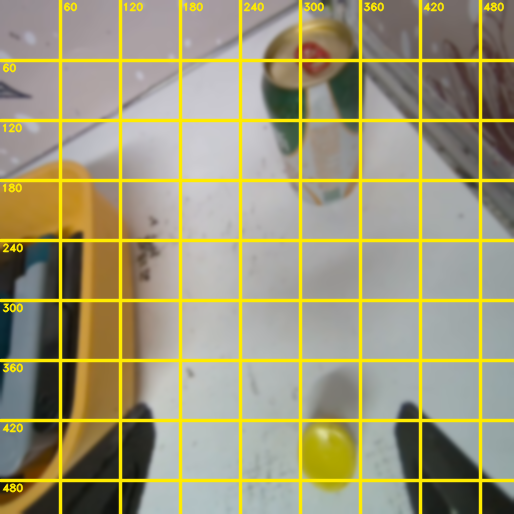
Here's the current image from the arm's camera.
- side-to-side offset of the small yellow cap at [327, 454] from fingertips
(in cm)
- 2.9 cm right.
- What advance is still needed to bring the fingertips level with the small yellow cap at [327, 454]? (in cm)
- 3.7 cm.
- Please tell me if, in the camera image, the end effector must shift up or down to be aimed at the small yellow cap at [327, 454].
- Down.
